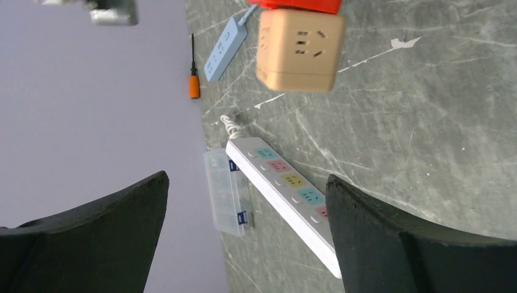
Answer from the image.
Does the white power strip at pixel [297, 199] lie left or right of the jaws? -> right
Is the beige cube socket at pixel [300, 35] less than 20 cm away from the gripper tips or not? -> yes
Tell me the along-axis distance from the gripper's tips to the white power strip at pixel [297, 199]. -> approximately 105 mm
